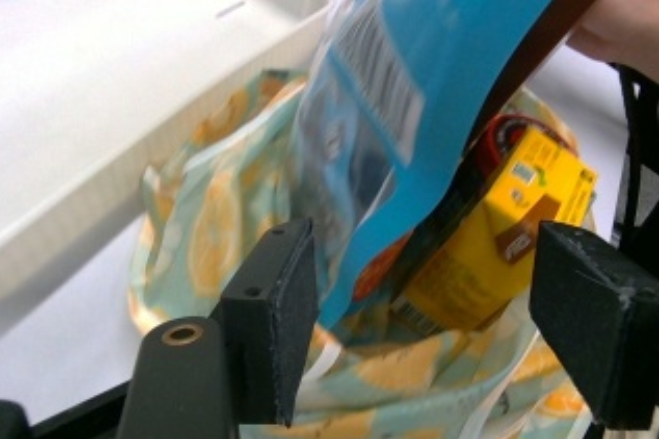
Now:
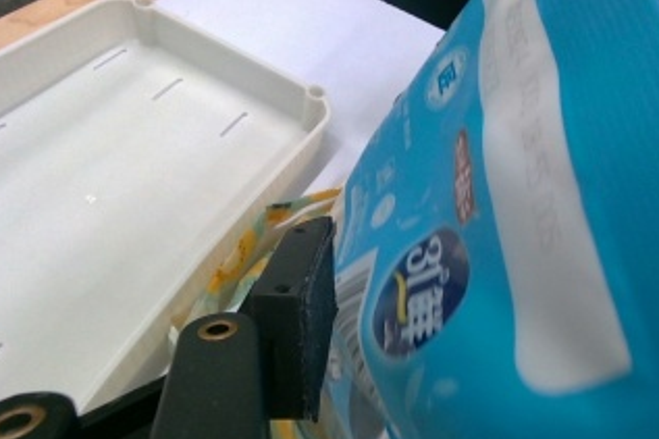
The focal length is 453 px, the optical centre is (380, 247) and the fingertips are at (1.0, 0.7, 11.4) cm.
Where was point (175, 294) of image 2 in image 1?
[152, 131]
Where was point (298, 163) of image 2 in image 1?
[296, 44]
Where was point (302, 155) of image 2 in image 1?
[300, 34]
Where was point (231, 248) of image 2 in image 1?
[221, 102]
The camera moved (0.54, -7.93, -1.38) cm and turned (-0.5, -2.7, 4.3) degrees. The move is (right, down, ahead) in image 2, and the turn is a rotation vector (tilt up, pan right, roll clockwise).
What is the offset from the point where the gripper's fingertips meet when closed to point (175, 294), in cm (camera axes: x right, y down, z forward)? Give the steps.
Same point in image 1: (152, 131)
Lens distortion: small
Corrected for the turn = (152, 131) rotated by (0.5, 2.7, -4.3) degrees = (170, 146)
Disparity in y = 146 - 294 = -148 px
Pixels from centre = 146 - 247 = -101 px
Depth = (focal length × move down - pixels from centre × move ahead) / disparity = (453 × (-7.93) - (-101) × (-1.38)) / (-148) = (-3592.29 - 139.38) / (-148) = -3731.67 / (-148) = 25.2 cm
Right of the camera = (x - centre x) × depth / focal length = (175 - 380) × 25.2 / 453 = -11.4 cm
Down from the camera = (y - centre y) × depth / focal length = (294 - 247) × 25.2 / 453 = 2.6 cm
Offset = (right, down, depth) - fingertips = (-11.4, 2.6, 25.2) - (1.0, 0.7, 11.4) = (-12.4, 1.9, 13.8) cm
Between the fingers? no
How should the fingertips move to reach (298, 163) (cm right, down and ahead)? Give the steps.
Same point in image 1: (296, 44)
Lens distortion: small
Corrected for the turn = (296, 44) rotated by (0.5, 2.7, -4.3) degrees = (303, 47)
Disparity in y = 47 - 163 = -116 px
Pixels from centre = 47 - 247 = -200 px
Depth = (focal length × move down - pixels from centre × move ahead) / disparity = (453 × (-7.93) - (-200) × (-1.38)) / (-116) = (-3592.29 - 276) / (-116) = -3868.29 / (-116) = 33.3 cm
Right of the camera = (x - centre x) × depth / focal length = (298 - 380) × 33.3 / 453 = -6.0 cm
Down from the camera = (y - centre y) × depth / focal length = (163 - 247) × 33.3 / 453 = -6.2 cm
Offset = (right, down, depth) - fingertips = (-6.0, -6.2, 33.3) - (1.0, 0.7, 11.4) = (-7.0, -6.9, 21.9) cm
Between the fingers? no
